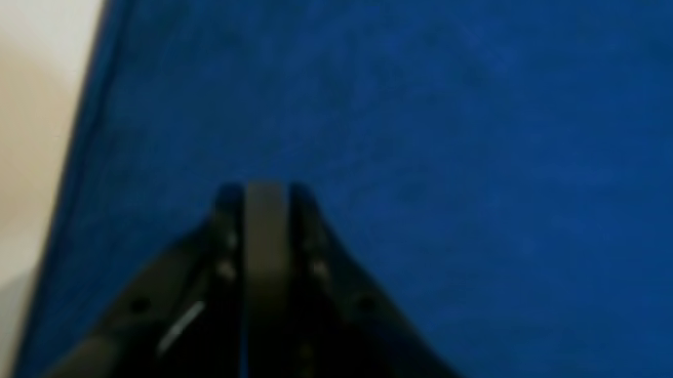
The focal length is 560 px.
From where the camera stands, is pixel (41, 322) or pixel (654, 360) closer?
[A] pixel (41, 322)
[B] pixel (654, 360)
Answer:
[A]
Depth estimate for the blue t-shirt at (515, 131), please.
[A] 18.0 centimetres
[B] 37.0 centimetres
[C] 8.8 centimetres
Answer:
[A]
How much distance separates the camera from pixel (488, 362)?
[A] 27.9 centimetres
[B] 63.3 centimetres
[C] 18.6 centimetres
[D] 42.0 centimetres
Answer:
[C]
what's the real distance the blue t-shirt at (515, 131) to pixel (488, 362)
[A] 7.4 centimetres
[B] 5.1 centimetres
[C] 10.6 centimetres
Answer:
[A]
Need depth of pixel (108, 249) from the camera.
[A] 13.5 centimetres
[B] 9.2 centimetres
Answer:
[A]
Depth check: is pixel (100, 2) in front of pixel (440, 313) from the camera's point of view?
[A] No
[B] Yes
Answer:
[B]
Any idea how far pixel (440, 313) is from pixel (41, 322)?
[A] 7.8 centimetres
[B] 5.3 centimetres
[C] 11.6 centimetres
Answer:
[C]
